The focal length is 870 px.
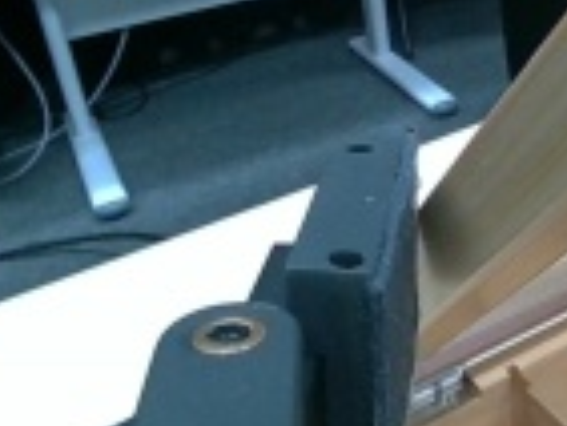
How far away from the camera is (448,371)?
285 mm

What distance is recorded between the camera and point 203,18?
238.2cm

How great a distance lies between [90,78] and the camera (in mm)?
2188

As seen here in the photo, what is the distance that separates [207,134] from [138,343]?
64.53 inches

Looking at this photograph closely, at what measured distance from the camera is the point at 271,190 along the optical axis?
1813mm

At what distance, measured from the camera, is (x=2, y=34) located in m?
2.059

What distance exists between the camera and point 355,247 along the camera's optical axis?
8.0 cm

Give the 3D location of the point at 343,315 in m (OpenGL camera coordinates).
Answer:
(0.005, -0.009, -0.077)

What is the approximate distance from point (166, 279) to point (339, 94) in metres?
1.704

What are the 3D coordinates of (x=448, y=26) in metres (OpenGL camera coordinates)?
(0.470, 0.536, -2.435)

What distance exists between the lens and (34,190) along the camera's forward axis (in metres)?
1.986

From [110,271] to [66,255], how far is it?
126.8 centimetres

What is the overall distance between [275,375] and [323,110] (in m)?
2.049

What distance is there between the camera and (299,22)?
8.219 feet

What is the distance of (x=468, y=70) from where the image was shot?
85.40 inches

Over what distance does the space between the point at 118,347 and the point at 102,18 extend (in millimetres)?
1641

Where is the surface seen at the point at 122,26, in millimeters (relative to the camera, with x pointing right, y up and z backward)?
(-344, 416, -2013)

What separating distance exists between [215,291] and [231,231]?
0.057 metres
